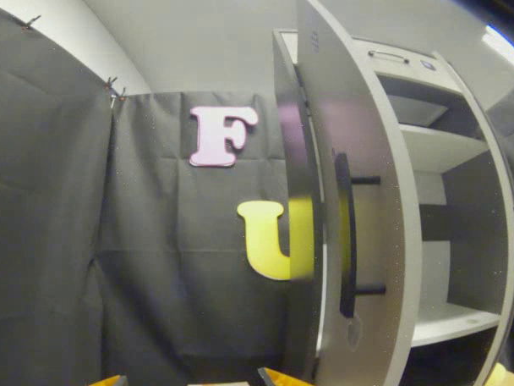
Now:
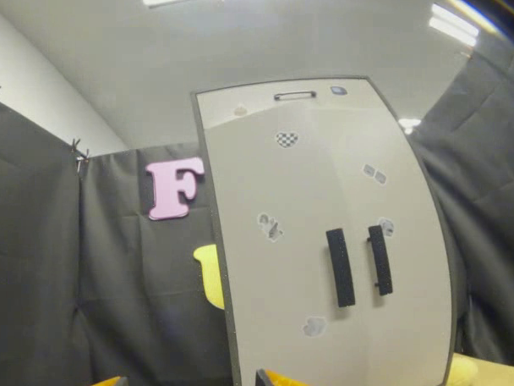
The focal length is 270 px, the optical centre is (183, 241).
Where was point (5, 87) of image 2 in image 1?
[43, 18]
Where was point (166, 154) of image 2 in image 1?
[214, 100]
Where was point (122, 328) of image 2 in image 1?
[144, 286]
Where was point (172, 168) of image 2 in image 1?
[221, 114]
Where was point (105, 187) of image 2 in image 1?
[141, 126]
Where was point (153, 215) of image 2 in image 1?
[194, 161]
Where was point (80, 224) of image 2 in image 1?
[108, 164]
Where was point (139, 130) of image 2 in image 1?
[174, 82]
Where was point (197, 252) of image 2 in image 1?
[241, 207]
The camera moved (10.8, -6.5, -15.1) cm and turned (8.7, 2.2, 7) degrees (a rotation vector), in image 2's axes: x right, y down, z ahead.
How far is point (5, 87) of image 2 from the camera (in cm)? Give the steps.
Same point in image 1: (43, 18)
Lens distortion: too large to triangulate
Estimated depth ≈ 118.5 cm
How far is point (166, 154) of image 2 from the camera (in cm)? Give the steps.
Same point in image 1: (214, 100)
Lens distortion: too large to triangulate
Estimated depth ≈ 131.1 cm
